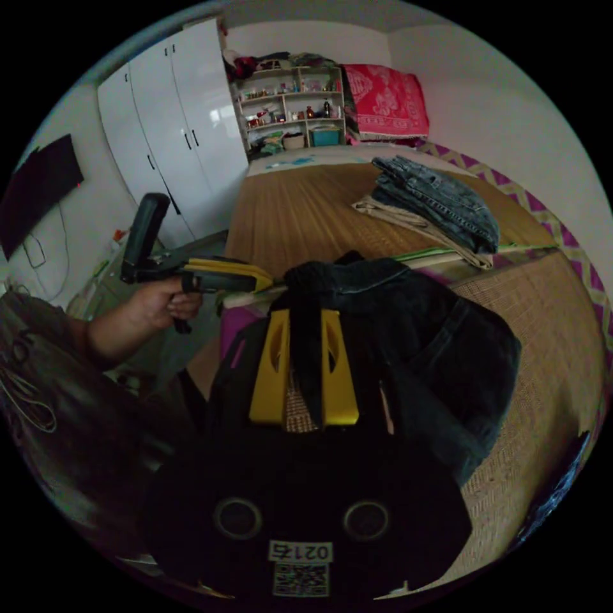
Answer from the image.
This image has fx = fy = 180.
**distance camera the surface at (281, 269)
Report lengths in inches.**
Approximately 14.2in.

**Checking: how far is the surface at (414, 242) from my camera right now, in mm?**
Estimated at 375mm.

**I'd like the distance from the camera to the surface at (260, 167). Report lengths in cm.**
Approximately 109.5cm.

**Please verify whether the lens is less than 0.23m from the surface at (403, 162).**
no

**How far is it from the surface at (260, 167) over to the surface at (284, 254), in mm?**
Straight line: 1240mm.

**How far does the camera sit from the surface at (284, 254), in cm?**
I'd estimate 39.0cm.

